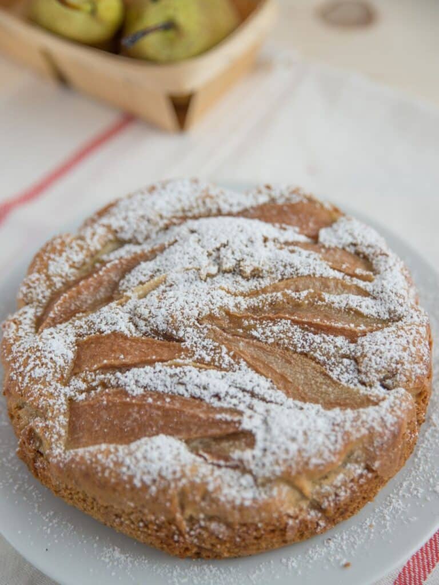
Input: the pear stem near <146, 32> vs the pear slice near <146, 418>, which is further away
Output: The pear stem.
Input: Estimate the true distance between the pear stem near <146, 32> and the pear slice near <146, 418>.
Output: 24 cm.
